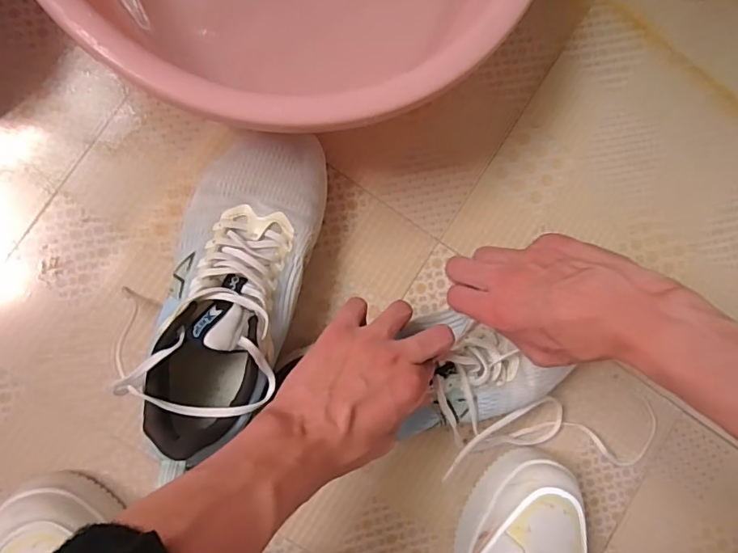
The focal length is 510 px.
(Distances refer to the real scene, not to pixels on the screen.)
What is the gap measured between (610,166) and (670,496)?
1.083ft

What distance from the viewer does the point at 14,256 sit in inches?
16.71

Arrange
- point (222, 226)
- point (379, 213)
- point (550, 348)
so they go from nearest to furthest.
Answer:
point (550, 348)
point (222, 226)
point (379, 213)

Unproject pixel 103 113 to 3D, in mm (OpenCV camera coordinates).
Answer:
(-227, -140, 438)

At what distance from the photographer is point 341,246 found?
46.6cm

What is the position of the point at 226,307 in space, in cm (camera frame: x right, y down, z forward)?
(-10.4, 2.3, 37.3)

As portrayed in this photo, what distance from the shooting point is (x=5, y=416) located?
0.42 m

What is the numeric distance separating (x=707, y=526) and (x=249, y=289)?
50.3 centimetres

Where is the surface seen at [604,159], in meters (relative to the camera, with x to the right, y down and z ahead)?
(0.232, -0.115, 0.502)

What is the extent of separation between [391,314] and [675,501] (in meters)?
0.37

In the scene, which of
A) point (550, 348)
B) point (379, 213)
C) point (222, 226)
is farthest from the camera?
point (379, 213)

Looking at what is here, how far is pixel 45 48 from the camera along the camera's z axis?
432 mm

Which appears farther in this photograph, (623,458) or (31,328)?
(623,458)

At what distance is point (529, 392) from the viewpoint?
0.43 meters

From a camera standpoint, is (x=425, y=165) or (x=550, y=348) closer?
(x=550, y=348)

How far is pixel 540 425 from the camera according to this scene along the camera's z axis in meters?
0.48

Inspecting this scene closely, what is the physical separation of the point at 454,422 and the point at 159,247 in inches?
11.49

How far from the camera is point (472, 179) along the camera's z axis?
1.578 ft

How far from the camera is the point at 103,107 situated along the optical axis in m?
0.44

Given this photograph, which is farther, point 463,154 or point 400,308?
point 463,154

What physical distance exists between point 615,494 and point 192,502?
421mm

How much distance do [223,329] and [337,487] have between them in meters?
0.19

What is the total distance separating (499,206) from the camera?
48.4 cm
